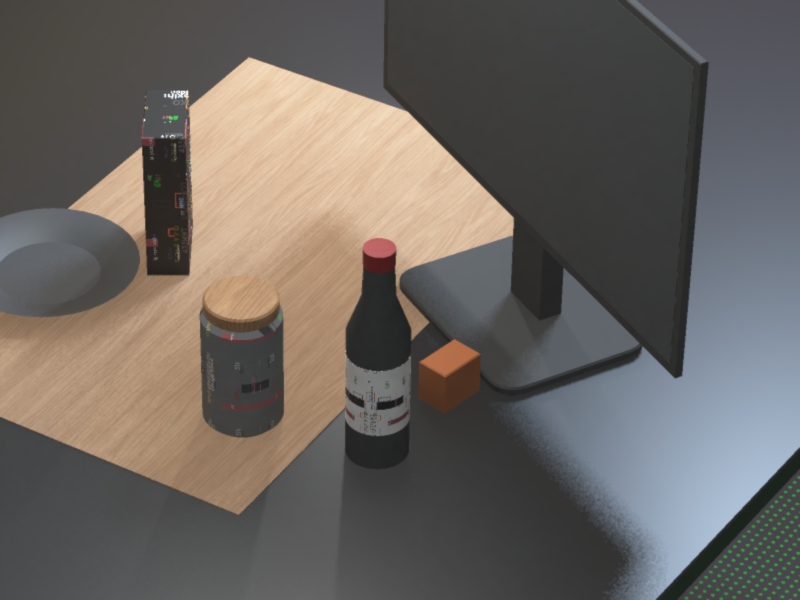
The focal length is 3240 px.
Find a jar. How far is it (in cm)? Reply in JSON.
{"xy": [242, 356], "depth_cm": 296.6}
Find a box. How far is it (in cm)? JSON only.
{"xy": [167, 182], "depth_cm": 316.5}
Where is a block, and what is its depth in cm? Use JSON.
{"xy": [449, 376], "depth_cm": 304.2}
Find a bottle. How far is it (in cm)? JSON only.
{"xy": [377, 365], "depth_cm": 292.5}
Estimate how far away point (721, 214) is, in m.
3.333
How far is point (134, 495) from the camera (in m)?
2.963
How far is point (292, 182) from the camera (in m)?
3.367
